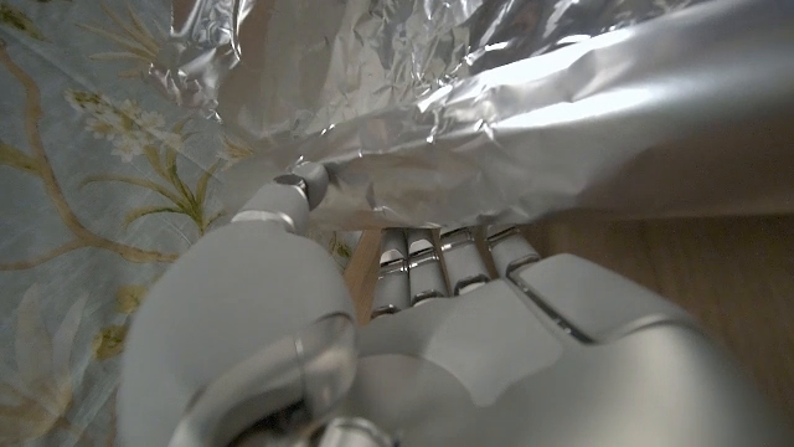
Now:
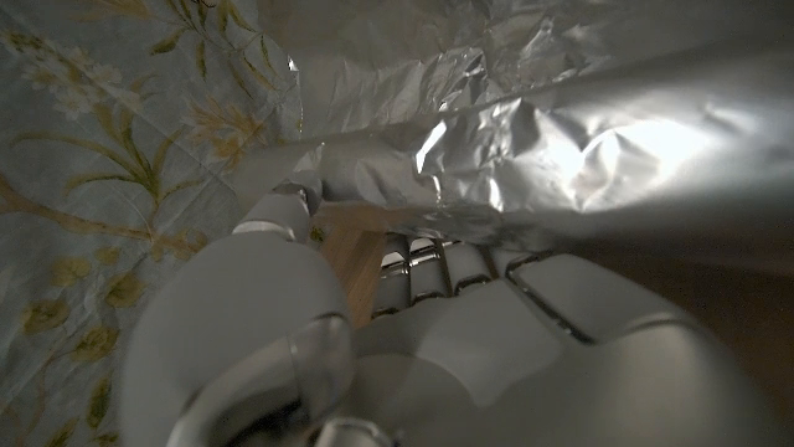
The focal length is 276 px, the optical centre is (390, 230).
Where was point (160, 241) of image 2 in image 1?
hidden
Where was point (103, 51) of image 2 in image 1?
[148, 101]
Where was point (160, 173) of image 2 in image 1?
[203, 203]
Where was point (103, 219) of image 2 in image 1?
[157, 248]
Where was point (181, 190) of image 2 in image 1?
[222, 217]
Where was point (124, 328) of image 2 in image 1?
hidden
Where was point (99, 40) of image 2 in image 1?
[145, 92]
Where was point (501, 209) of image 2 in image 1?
moved
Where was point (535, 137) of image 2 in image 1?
[592, 75]
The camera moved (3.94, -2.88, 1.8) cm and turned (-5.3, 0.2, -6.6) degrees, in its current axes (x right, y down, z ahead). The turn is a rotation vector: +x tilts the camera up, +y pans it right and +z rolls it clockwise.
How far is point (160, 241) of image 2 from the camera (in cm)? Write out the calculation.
In image 1: hidden, so can't triangulate
Depth by eye ≈ 31.3 cm
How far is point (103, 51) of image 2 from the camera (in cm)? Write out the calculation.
In image 1: (148, 101)
Lens distortion: small, but non-square pixels can throw off triangulation
Depth by eye ≈ 31.0 cm
